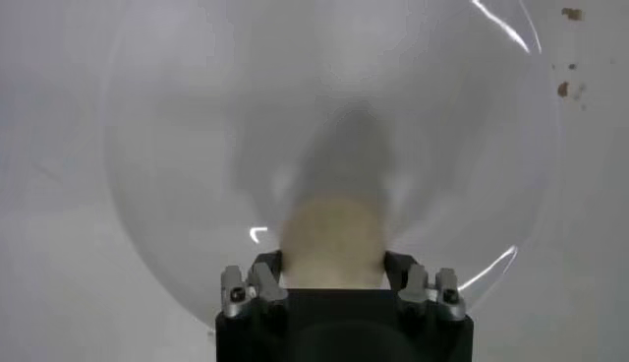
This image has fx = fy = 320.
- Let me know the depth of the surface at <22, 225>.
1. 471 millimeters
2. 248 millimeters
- 2. 248 millimeters
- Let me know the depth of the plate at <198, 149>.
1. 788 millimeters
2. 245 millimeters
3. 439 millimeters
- 2. 245 millimeters
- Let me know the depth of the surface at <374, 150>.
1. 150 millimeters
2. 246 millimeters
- 2. 246 millimeters
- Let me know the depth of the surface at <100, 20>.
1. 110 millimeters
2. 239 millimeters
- 2. 239 millimeters
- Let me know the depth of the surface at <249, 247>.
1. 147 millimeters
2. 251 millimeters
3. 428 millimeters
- 2. 251 millimeters
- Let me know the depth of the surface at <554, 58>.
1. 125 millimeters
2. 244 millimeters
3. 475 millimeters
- 2. 244 millimeters
